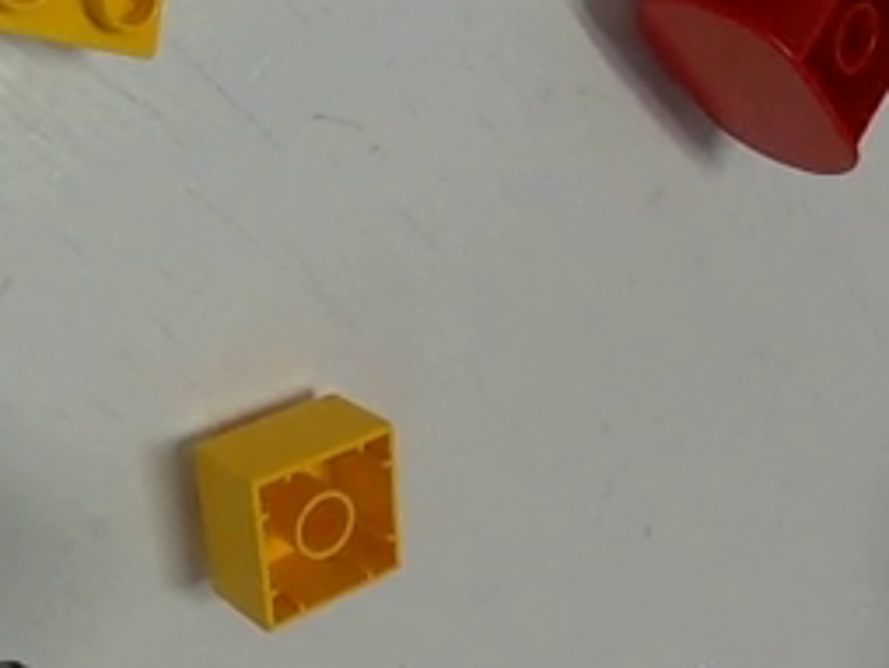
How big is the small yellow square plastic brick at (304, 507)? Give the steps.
Actual span ≈ 3.7 cm
Opposite edges: (206, 546), (392, 474)
Span in the image = sqrt((392 - 206)^2 + (546 - 474)^2) = 199 px
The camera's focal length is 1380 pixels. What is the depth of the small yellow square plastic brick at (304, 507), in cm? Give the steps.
Depth = focal length * actual span / span in the image = 1380 * 3.7 / 199 = 25.7 cm
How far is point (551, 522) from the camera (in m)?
0.33
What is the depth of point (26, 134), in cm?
20.7
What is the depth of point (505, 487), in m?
0.31
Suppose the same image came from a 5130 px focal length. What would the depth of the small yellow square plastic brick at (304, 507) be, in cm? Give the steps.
Depth = focal length * actual span / span in the image = 5130 * 3.7 / 199 = 95.4 cm
